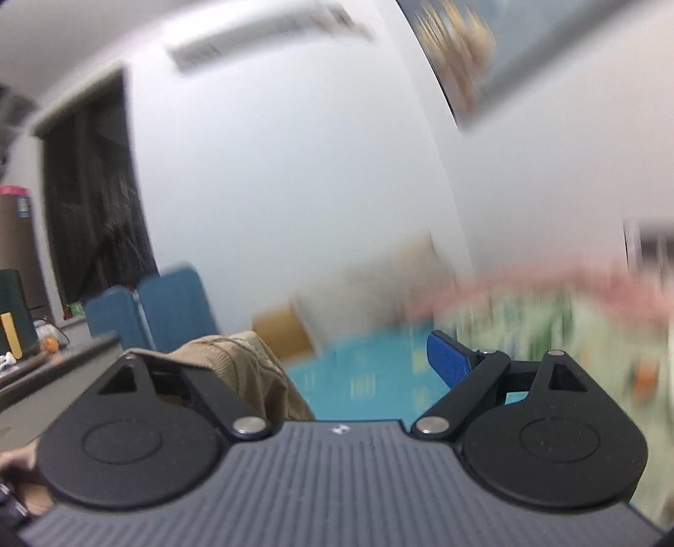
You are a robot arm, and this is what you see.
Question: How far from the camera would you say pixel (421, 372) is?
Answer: Roughly 0.882 m.

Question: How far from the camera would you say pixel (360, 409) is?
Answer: Roughly 0.774 m.

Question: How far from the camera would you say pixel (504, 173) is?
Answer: Roughly 1.034 m.

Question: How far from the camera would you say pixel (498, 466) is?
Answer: Roughly 0.041 m.

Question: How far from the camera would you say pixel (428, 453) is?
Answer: Roughly 0.048 m.

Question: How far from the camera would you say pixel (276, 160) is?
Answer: Roughly 1.423 m.

